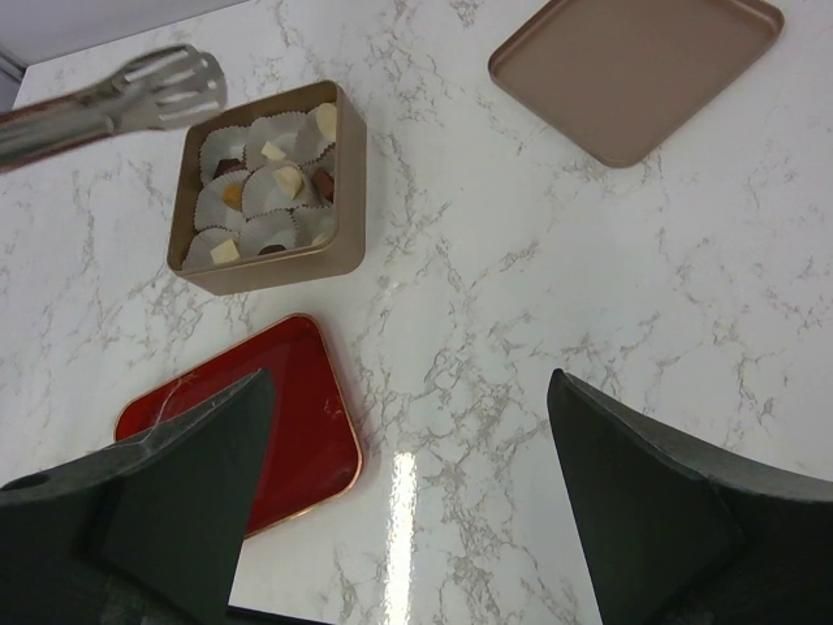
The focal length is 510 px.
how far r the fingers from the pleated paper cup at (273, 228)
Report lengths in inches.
15.3 in
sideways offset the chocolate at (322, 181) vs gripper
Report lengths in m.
left 0.087 m
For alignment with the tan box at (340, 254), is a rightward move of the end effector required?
no
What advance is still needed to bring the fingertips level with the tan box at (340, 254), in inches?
10.0 in
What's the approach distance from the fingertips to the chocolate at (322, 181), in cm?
34.6 cm
